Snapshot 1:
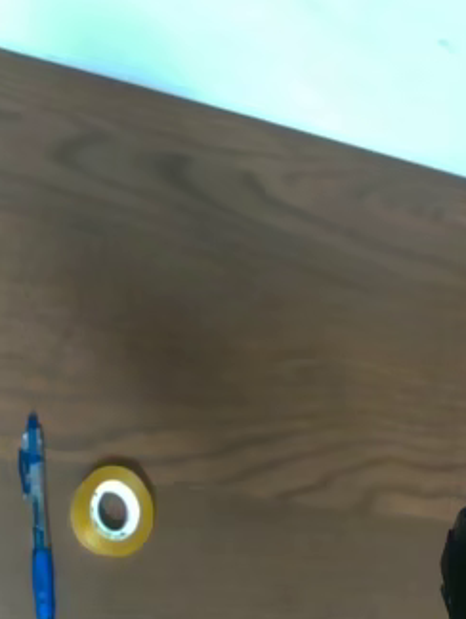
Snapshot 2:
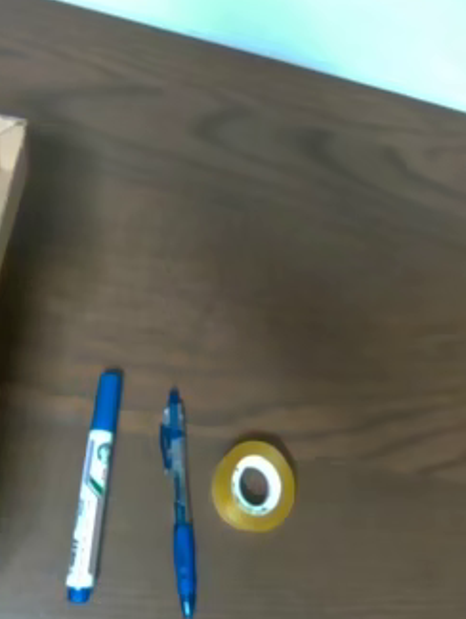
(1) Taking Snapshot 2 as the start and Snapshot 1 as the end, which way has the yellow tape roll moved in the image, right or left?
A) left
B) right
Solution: A)
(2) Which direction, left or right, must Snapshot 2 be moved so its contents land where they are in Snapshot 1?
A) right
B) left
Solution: B)
